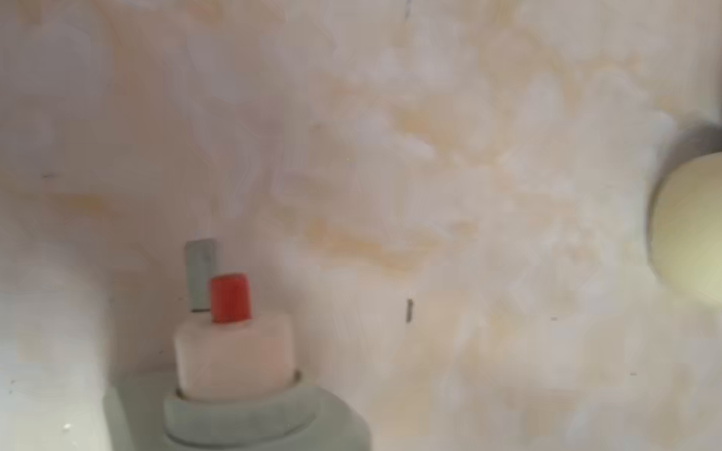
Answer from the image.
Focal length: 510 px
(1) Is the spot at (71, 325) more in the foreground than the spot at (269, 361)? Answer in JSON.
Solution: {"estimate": false}
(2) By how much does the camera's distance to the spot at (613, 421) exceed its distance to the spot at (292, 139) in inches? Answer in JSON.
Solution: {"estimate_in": 3.5}
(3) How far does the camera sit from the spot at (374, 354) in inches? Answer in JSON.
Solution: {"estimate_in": 8.0}
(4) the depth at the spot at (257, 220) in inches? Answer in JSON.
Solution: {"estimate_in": 7.0}
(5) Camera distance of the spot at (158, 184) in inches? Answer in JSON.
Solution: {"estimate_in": 6.3}
